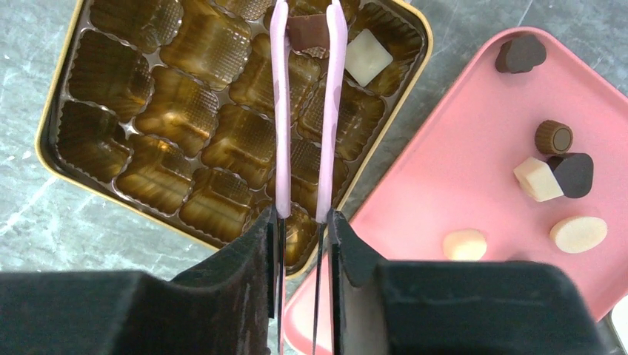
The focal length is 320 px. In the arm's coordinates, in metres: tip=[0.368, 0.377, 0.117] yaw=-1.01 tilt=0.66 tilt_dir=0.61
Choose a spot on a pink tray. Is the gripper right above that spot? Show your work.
Pink tray: pixel (448, 190)
Where the gripper would land: (317, 175)
Error right in the image ≈ 0.101 m
Error up in the image ≈ -0.014 m
Image right, in the arm's axes = (cos(yaw), sin(yaw)) = (cos(-1.01), sin(-1.01)) = (0.532, -0.847)
Image up, in the arm's axes = (-sin(yaw), cos(yaw)) = (0.847, 0.532)
Move = error right × image right + error up × image up = 0.101 × (0.532, -0.847) + (-0.014) × (0.847, 0.532) = (0.042, -0.093) m
Goal = tip + move = (0.368, 0.377) + (0.042, -0.093) = (0.410, 0.284) m
Length of the move = √(0.042² + (-0.093)²) = 0.102 m
Lined up (within 0.02 m)? 0.102 ≥ 0.02, so no
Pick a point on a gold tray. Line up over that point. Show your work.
Gold tray: pixel (155, 134)
Where the gripper would land: (317, 175)
Error right in the image ≈ -0.098 m
Error up in the image ≈ 0.032 m
Image right, in the arm's axes = (cos(yaw), sin(yaw)) = (cos(-1.01), sin(-1.01)) = (0.532, -0.847)
Image up, in the arm's axes = (-sin(yaw), cos(yaw)) = (0.847, 0.532)
Move = error right × image right + error up × image up = -0.098 × (0.532, -0.847) + 0.032 × (0.847, 0.532) = (-0.025, 0.100) m
Goal = tip + move = (0.368, 0.377) + (-0.025, 0.100) = (0.343, 0.477) m
Length of the move = √((-0.025)² + 0.100²) = 0.103 m
Lined up before moving (within 0.02 m)? 0.103 ≥ 0.02, so no
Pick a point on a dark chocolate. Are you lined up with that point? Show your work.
Dark chocolate: pixel (572, 164)
Where the gripper would land: (317, 175)
Error right in the image ≈ 0.182 m
Error up in the image ≈ 0.010 m
Image right, in the arm's axes = (cos(yaw), sin(yaw)) = (cos(-1.01), sin(-1.01)) = (0.532, -0.847)
Image up, in the arm's axes = (-sin(yaw), cos(yaw)) = (0.847, 0.532)
Move = error right × image right + error up × image up = 0.182 × (0.532, -0.847) + 0.010 × (0.847, 0.532) = (0.105, -0.149) m
Goal = tip + move = (0.368, 0.377) + (0.105, -0.149) = (0.473, 0.228) m
Length of the move = √(0.105² + (-0.149)²) = 0.182 m
Lined up (within 0.02 m)? 0.182 ≥ 0.02, so no
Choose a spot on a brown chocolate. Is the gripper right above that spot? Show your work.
Brown chocolate: pixel (522, 55)
Where the gripper would land: (317, 175)
Error right in the image ≈ 0.135 m
Error up in the image ≈ 0.084 m
Image right, in the arm's axes = (cos(yaw), sin(yaw)) = (cos(-1.01), sin(-1.01)) = (0.532, -0.847)
Image up, in the arm's axes = (-sin(yaw), cos(yaw)) = (0.847, 0.532)
Move = error right × image right + error up × image up = 0.135 × (0.532, -0.847) + 0.084 × (0.847, 0.532) = (0.143, -0.070) m
Goal = tip + move = (0.368, 0.377) + (0.143, -0.070) = (0.511, 0.307) m
Length of the move = √(0.143² + (-0.070)²) = 0.159 m
Lined up (within 0.02 m)? 0.159 ≥ 0.02, so no
